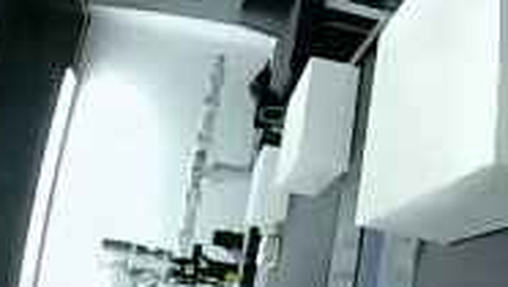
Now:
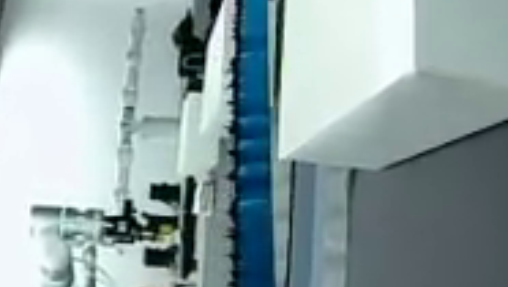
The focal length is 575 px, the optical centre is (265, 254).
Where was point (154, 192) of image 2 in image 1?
[217, 238]
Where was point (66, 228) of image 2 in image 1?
[135, 264]
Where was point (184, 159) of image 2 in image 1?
[252, 210]
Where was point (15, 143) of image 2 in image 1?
[85, 173]
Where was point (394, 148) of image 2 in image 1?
[463, 227]
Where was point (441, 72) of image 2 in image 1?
out of view
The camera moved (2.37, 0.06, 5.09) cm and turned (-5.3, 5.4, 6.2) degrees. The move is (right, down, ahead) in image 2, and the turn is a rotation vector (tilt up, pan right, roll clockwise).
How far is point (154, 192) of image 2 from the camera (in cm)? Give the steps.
Match in image 1: (217, 238)
Lens distortion: small
Corrected for the turn = (217, 238) rotated by (5.3, -5.4, -6.2) degrees = (157, 192)
Disparity in x = 157 − 154 = 3 px, too small to triangulate
Depth by eye ≈ 391.4 cm
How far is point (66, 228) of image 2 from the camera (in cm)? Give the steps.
Match in image 1: (135, 264)
Lens distortion: too large to triangulate
Depth by eye ≈ 158.0 cm
